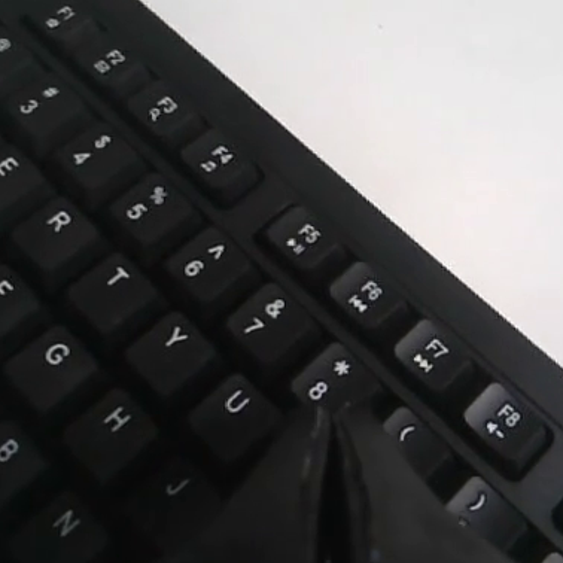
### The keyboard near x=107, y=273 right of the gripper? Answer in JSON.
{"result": false}

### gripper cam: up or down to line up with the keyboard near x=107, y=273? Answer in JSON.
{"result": "up"}

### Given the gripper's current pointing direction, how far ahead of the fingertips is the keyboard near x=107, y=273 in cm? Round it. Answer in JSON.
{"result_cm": 5}

